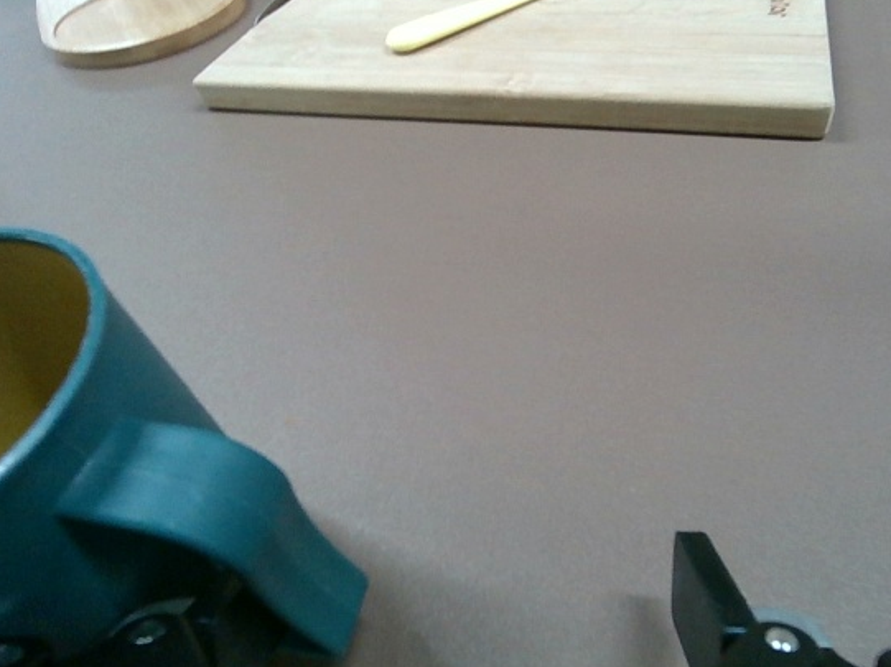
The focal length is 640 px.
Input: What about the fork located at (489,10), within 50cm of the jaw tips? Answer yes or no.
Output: Yes
